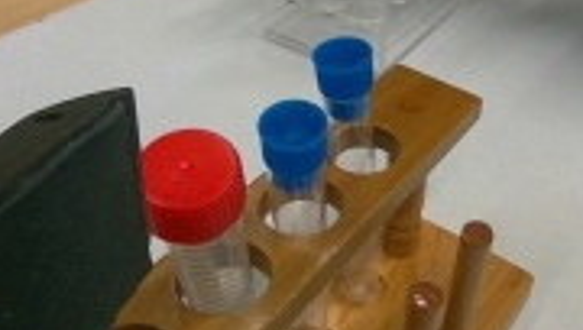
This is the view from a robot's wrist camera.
<question>Which is nearest the camera out of the spot at pixel (37, 250) and the spot at pixel (526, 79)?</question>
<answer>the spot at pixel (37, 250)</answer>
<question>Can you tell how far the spot at pixel (568, 195) is from the camera (inches)?</question>
<answer>~12.3 inches</answer>
<question>How far is the spot at pixel (364, 17) from where the picture was taken (inches)?</question>
<answer>~14.5 inches</answer>
<question>Tell me the distance from the viewpoint to the spot at pixel (319, 4). (Unit: inches)</question>
<answer>~15.3 inches</answer>
<question>How far away does the spot at pixel (396, 4) sit from the point where this was shot (inches)?</question>
<answer>~15.6 inches</answer>
<question>Camera distance of the spot at pixel (545, 247) (inches)?</question>
<answer>~11.5 inches</answer>
